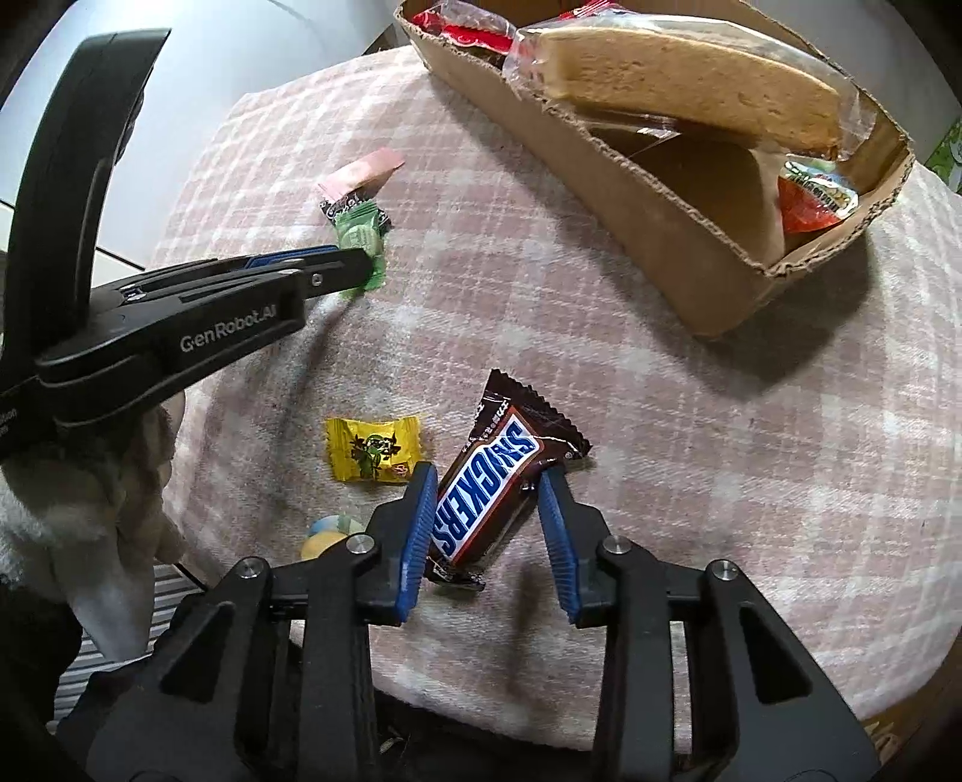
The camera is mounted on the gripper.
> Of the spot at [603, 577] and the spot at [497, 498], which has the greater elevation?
Of the spot at [603, 577] and the spot at [497, 498], the spot at [603, 577] is higher.
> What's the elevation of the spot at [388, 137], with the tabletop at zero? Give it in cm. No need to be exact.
The spot at [388, 137] is 0 cm above the tabletop.
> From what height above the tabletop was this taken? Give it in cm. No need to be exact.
The lens's height over the tabletop is 14 cm.
